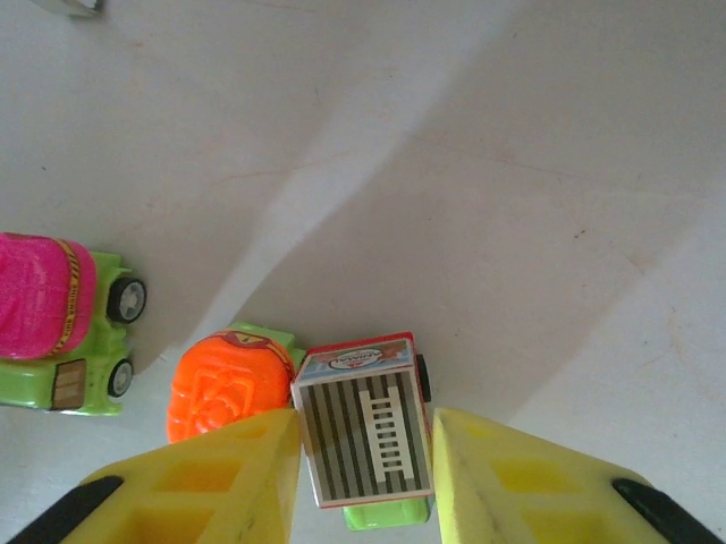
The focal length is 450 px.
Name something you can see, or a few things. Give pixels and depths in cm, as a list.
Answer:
- grey-topped truck [357,408]: 9.4 cm

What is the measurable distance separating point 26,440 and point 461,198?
15.2 centimetres

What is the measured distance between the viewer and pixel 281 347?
0.348 feet

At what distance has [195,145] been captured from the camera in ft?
0.41

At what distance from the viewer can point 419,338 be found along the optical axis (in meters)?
0.13

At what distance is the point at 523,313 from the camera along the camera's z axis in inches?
4.87

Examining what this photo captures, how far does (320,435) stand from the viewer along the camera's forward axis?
0.10 metres

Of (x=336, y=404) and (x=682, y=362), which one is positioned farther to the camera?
(x=682, y=362)

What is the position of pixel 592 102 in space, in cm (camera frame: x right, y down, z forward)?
(6.1, -4.5, 11.7)

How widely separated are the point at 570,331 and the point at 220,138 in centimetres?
11.2

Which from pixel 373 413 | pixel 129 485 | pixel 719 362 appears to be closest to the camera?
pixel 129 485

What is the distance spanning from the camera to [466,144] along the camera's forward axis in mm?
121

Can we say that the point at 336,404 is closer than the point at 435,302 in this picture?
Yes

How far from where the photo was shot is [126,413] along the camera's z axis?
0.14 metres

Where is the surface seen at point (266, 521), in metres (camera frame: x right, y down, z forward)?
(-0.014, 0.037, 0.066)

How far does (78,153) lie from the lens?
129mm

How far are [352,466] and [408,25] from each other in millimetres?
112

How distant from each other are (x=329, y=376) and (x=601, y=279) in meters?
0.08
